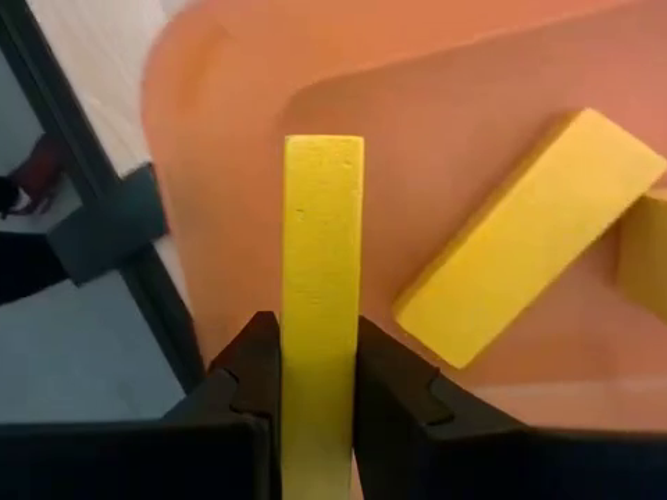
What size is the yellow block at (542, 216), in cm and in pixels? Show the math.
Physical size ≈ 7.8 cm
Opposite edges: (418, 338), (628, 133)
Size in pixels = √((628 - 418)² + (338 - 133)²) = 293 px
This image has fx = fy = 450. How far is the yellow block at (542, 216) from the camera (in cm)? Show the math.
Depth = focal length × physical size / size in pixels = 450 × 7.8 / 293 = 12.0 cm
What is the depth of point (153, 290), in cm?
18.0
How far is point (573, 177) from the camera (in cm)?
12.0
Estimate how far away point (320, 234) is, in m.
0.076
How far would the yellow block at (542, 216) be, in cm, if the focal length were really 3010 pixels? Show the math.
Depth = focal length × physical size / size in pixels = 3010 × 7.8 / 293 = 80.1 cm
